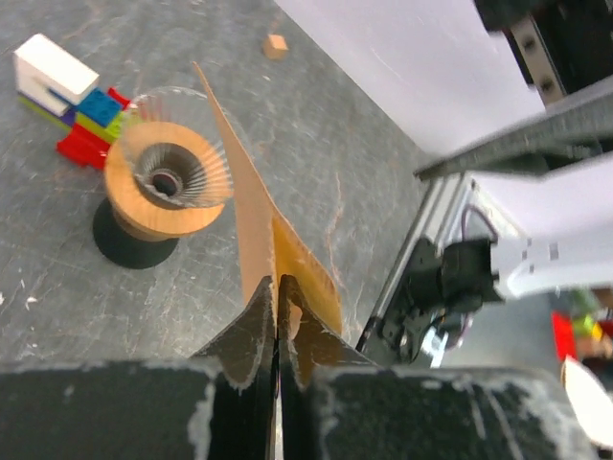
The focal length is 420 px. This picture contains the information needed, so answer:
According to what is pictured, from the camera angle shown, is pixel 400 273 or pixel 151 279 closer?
pixel 151 279

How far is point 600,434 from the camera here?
0.735 m

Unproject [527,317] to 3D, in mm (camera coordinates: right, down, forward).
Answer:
(400, 159, 771)

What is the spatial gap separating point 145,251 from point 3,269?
12.7 cm

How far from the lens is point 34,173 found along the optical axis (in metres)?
0.408

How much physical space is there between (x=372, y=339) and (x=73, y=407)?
56.3cm

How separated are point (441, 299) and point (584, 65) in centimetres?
42.7

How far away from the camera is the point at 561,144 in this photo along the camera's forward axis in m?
0.144

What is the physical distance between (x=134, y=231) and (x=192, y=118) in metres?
0.113

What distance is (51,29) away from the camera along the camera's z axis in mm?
467

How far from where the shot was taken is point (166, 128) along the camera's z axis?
0.333m

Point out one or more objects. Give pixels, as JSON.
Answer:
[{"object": "filter", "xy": [254, 217]}]

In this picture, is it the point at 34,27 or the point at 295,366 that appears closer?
the point at 295,366

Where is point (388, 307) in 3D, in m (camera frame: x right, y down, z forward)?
(0.116, 0.110, 0.596)

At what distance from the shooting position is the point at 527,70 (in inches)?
7.53

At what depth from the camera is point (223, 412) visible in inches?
1.54

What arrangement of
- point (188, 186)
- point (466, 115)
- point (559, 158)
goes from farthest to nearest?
point (466, 115), point (188, 186), point (559, 158)

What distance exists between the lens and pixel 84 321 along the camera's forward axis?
39.0 centimetres
